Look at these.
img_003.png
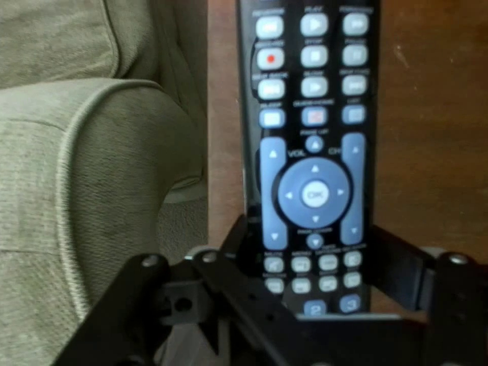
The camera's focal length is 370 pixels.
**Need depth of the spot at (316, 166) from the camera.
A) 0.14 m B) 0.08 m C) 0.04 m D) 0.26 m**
A)

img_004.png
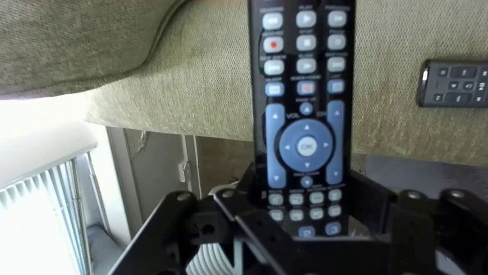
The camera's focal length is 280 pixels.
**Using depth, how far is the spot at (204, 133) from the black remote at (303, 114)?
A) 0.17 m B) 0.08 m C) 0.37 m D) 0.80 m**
C)

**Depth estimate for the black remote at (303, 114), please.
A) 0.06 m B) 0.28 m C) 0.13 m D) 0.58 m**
C)

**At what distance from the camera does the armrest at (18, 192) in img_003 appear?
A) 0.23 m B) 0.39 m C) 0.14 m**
A)

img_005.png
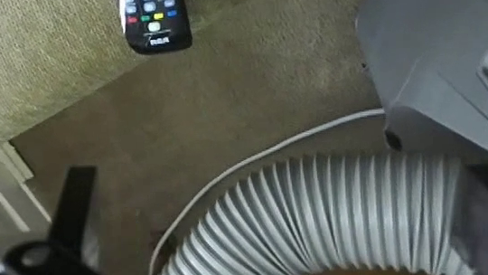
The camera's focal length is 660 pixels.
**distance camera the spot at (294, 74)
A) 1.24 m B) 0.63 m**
A)

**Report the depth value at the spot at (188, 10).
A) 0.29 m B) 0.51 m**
B)

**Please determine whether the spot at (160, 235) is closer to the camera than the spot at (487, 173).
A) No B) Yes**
A)

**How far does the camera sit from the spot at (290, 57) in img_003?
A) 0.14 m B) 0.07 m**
A)

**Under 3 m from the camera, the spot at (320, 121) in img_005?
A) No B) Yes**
B)

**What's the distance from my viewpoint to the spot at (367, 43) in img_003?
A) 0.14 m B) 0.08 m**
A)

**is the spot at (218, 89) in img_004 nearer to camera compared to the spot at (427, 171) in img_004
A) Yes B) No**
A)

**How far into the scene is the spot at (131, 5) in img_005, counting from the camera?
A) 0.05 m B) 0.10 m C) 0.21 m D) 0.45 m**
D)

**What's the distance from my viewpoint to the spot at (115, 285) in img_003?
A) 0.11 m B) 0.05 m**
A)

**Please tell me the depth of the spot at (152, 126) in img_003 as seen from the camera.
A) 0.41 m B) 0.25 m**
A)

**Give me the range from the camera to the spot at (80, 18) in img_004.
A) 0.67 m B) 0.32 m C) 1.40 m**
B)

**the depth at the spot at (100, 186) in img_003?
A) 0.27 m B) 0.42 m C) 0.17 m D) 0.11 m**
A)

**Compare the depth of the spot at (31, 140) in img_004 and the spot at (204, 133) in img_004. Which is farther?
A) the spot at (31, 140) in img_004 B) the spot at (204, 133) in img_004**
A)

